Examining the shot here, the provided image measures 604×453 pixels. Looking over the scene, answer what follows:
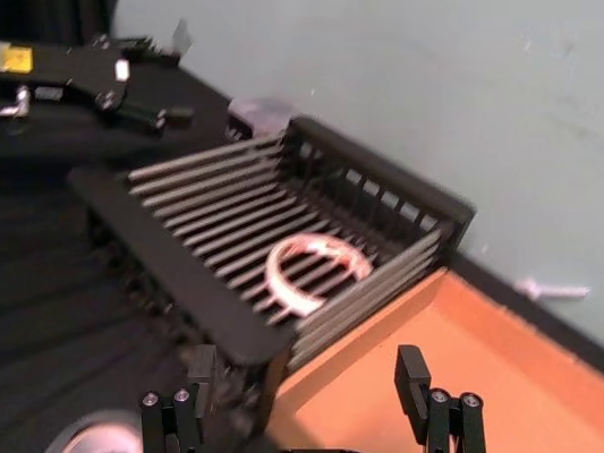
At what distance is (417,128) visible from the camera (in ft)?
1.658

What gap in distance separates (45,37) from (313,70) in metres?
0.700

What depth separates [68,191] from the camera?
44.6cm

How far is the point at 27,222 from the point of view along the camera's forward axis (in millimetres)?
398

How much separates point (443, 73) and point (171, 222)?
31.4 centimetres

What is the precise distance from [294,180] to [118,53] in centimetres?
22.3

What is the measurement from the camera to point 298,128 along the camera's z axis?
480 mm

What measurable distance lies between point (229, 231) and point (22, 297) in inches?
7.18

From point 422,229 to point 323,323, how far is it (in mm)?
188

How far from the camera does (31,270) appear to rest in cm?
35.2

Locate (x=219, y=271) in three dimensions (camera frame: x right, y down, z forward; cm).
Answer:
(-7.0, 3.8, 37.7)

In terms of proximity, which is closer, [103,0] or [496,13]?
[496,13]

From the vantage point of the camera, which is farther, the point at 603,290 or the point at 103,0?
the point at 103,0

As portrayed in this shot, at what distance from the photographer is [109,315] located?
0.330 m

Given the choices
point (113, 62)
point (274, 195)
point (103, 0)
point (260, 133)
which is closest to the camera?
point (113, 62)

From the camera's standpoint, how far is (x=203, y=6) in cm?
73.9

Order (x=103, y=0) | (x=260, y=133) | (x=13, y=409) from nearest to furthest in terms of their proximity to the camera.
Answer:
(x=13, y=409)
(x=260, y=133)
(x=103, y=0)

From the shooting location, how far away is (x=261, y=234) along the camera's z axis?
441 mm

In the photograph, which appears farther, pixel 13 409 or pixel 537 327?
pixel 537 327

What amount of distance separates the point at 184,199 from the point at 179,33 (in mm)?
530

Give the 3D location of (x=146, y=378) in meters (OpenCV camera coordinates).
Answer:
(-0.103, 0.102, 0.294)

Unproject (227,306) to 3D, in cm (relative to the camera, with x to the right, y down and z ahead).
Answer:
(-4.1, 4.4, 24.4)

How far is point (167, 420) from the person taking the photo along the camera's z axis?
0.148 meters
